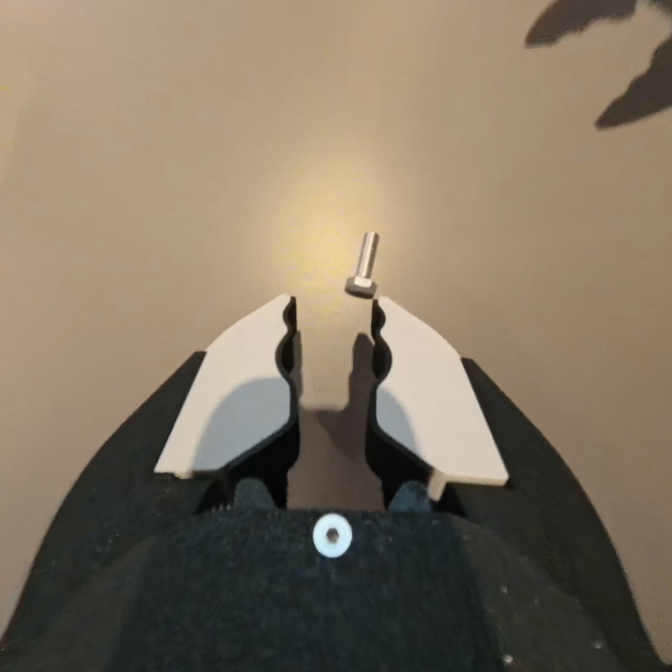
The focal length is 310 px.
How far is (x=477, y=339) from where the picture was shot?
20.2 cm

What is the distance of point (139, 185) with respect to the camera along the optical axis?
19.0cm

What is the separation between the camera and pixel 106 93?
18.8 centimetres

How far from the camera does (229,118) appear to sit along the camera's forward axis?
192 mm

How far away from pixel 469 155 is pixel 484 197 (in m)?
0.029

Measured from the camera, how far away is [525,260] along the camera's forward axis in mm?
202

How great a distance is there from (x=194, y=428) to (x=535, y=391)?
210mm

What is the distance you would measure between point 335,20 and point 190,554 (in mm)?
281

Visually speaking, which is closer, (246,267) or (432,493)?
(432,493)

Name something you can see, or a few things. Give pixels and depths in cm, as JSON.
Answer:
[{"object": "bare tan table", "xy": [166, 154], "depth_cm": 19.1}]

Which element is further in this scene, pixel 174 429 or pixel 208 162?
pixel 208 162

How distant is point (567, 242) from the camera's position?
0.203 m

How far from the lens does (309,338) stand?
19.7 centimetres

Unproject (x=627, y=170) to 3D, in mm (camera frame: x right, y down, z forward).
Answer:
(197, -113, 204)

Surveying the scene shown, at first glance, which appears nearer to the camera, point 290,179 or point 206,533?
point 206,533

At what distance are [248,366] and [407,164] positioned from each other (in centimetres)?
17.9

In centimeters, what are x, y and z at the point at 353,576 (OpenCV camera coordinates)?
(0.2, 3.5, 4.7)

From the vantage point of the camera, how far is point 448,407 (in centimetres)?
7.8
